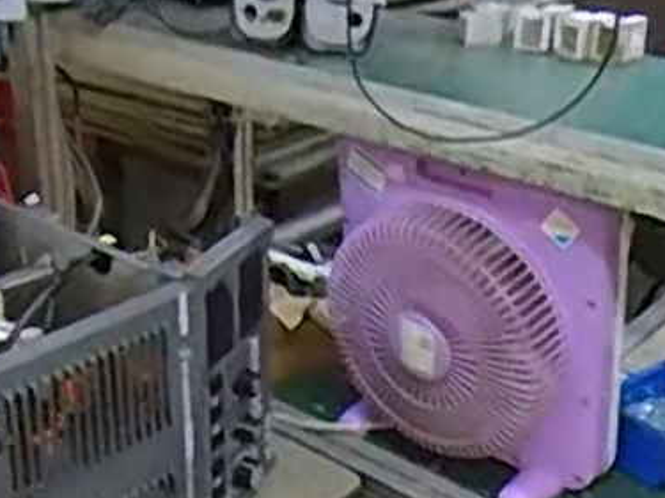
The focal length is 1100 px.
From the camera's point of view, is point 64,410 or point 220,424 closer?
point 64,410

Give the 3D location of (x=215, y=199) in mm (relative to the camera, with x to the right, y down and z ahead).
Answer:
(-167, -72, 1584)

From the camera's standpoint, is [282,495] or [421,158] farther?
[282,495]

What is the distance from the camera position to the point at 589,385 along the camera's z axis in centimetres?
103.6

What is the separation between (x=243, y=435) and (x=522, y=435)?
266 millimetres

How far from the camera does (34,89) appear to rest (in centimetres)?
123.6

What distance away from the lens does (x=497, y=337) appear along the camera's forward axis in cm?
103.7

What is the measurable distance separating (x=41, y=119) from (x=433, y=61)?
0.439m

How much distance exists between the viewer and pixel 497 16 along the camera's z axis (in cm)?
117.5

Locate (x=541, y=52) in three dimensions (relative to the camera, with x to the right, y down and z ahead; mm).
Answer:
(219, -206, 1135)

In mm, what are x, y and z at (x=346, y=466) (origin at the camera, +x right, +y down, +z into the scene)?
(16, 231, 1187)

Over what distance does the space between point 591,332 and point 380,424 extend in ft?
0.966

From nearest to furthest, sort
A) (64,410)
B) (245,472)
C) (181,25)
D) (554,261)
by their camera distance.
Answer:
(64,410), (554,261), (245,472), (181,25)

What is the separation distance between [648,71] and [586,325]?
27.3 cm

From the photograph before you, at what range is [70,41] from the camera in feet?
4.171

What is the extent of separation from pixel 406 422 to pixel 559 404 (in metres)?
0.179

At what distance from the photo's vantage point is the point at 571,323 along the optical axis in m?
1.000

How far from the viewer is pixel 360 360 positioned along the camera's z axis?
1160mm

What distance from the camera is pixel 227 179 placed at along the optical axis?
5.170 feet

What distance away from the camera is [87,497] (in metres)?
0.899

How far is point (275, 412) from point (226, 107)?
0.527 m

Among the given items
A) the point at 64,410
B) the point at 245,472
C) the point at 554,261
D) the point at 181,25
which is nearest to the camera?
the point at 64,410
